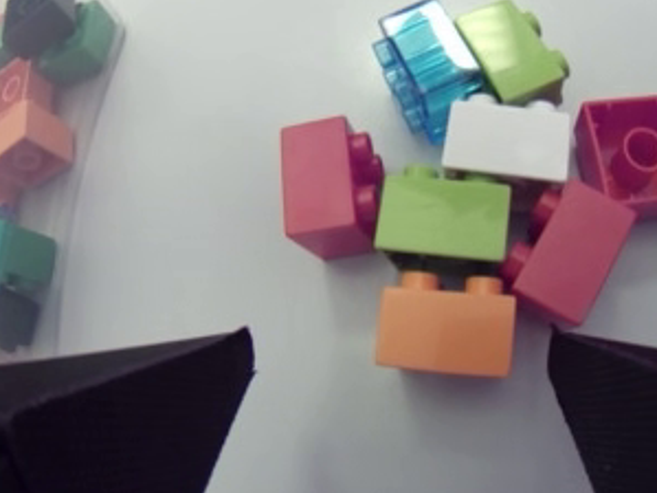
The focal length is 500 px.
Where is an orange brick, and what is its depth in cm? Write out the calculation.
Position in the image: (442, 322)
Opposite edges: (379, 318), (512, 330)
Apparent size = sqrt((512 - 379)**2 + (330 - 318)**2) = 134 px
Physical size ~ 3.1 cm
Distance = focal length * physical size / apparent size = 500 * 3.1 / 134 = 11.6 cm
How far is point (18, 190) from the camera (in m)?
0.146
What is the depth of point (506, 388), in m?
0.135
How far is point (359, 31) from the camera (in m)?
0.178
